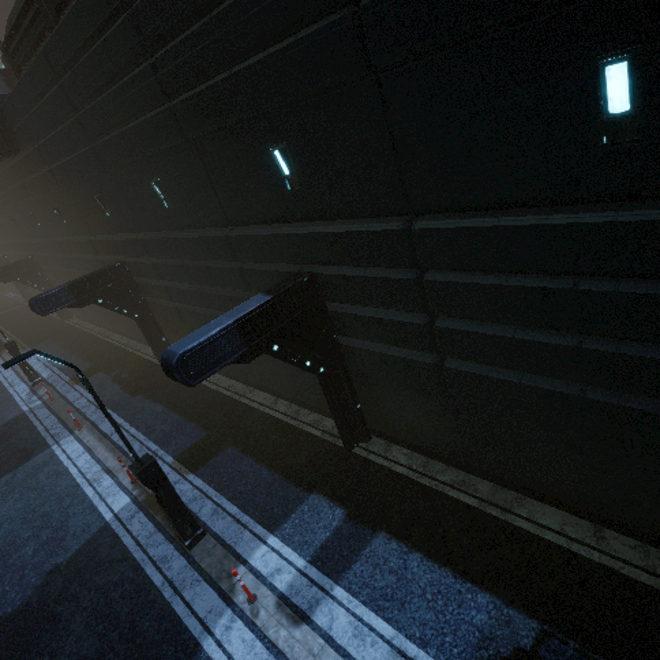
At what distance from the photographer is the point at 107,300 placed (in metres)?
18.6

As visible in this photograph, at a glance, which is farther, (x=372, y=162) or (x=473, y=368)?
(x=473, y=368)

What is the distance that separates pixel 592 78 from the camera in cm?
457

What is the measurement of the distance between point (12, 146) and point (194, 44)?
52.7ft

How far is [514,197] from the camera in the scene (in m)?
5.88

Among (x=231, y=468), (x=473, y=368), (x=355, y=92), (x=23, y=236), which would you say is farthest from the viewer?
(x=23, y=236)

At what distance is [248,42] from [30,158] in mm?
17473

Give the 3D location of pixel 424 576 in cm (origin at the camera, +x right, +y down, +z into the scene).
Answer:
(179, 457, 810)

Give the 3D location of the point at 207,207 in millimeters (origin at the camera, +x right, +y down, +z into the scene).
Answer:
(-3258, -3318, 12044)

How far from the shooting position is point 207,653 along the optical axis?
27.2ft

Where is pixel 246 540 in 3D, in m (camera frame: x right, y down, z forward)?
(-1.87, 4.79, 10.24)

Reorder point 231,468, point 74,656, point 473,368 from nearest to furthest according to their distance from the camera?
1. point 473,368
2. point 74,656
3. point 231,468

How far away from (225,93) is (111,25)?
14.6 ft

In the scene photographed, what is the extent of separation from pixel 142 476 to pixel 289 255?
5680mm

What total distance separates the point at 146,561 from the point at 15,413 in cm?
1434

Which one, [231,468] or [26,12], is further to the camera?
[26,12]

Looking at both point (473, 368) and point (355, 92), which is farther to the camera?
point (473, 368)

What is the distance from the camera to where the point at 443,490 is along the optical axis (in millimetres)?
9588

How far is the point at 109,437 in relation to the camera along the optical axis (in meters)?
16.5

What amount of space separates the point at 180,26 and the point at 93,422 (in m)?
14.7

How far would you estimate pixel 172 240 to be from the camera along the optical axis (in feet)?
46.8

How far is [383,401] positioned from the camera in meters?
10.9

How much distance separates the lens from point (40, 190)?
2190 centimetres
